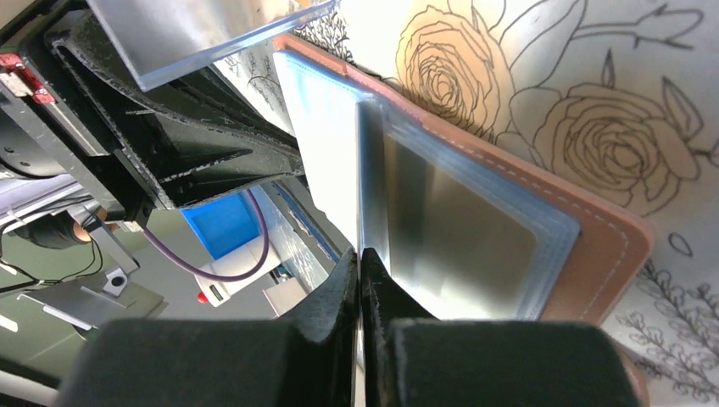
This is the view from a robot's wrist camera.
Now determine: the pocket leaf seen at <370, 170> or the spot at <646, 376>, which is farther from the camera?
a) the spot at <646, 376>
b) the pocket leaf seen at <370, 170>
b

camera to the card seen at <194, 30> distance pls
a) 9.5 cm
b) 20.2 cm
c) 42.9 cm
a

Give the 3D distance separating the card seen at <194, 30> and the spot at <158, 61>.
1.2 cm

